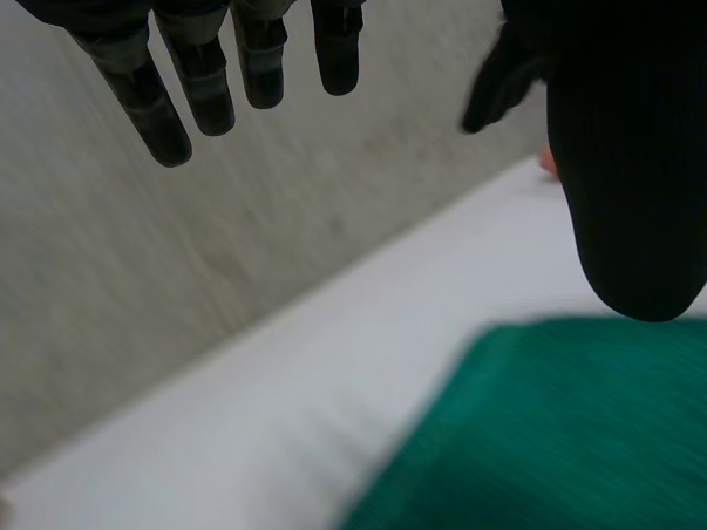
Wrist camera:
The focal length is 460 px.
<question>In this picture, how far from the camera is the point at column 116, row 252? Tell me briefly.</question>
<answer>Looks like 59.3 cm.</answer>
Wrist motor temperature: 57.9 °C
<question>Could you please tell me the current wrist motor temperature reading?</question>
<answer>57.9 °C</answer>
<question>What's the 3D distance the point at column 392, row 407 to the point at column 116, row 252? Tell me briefly.</question>
<answer>44.2 cm or so.</answer>
<question>Give me the range from the camera to the point at column 396, row 522. Tell me briefly.</question>
<answer>23.4 cm or so.</answer>
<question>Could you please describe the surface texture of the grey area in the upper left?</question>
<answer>It looks mottled and slightly streaky, with some blur.</answer>
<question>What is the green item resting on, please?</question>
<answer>A white surface</answer>
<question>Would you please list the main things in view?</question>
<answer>Black robotic fingers, green fabric-like item, white surface, grey background</answer>
